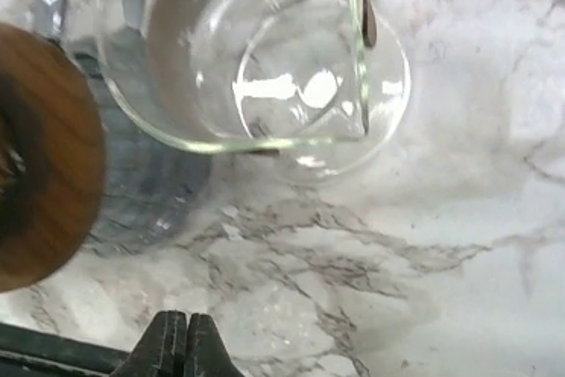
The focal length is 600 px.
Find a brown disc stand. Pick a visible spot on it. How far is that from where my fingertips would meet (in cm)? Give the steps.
Where the fingertips would meet: at (187, 330), depth ≈ 14.9 cm
Brown disc stand: at (40, 95), depth ≈ 20.4 cm
Ahead = object depth - fingertip depth = 20.4 - 14.9 = 5.5 cm
Right of the fingertips ≈ -5.3 cm
Down from the fingertips ≈ -7.3 cm
Total distance = √(ahead² + right² + down²) = √(5.5² + (-5.3)² + (-7.3)²) = 10.6 cm
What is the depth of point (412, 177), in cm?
26.5
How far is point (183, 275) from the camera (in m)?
0.31
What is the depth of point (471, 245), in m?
0.26
